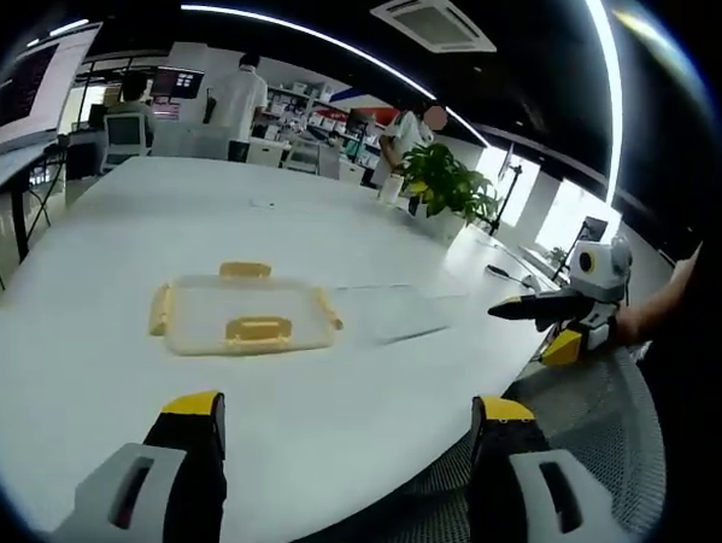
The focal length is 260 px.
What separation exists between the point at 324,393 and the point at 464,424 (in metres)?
0.151

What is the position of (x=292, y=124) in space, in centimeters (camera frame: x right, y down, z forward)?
(-145.6, -319.7, 475.9)

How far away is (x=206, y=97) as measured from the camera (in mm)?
1972

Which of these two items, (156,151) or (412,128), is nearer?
(156,151)

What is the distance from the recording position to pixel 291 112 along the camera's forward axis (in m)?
4.760

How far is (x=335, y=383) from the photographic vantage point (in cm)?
21.7

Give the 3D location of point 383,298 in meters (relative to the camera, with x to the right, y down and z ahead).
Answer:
(0.034, 0.040, 0.380)

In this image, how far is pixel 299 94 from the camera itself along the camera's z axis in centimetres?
460.5

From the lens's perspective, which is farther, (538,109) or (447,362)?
(538,109)

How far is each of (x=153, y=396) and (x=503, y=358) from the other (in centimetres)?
45.2

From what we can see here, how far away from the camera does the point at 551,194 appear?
13.900 feet

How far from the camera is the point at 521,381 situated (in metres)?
0.312

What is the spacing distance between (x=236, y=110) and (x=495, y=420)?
109.39 inches

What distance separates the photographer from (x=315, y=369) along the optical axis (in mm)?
222

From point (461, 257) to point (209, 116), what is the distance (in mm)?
2691

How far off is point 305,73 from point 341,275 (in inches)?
243.54

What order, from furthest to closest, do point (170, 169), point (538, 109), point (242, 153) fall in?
point (538, 109)
point (242, 153)
point (170, 169)

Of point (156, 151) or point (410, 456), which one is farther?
point (156, 151)

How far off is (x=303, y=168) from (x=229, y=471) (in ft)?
10.659

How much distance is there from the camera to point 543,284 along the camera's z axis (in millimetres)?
1127

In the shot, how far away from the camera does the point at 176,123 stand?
917 millimetres

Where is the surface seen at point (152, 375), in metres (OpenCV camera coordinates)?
(-0.165, 0.082, 0.140)

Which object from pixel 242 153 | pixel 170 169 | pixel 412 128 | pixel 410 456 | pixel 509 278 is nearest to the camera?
pixel 410 456
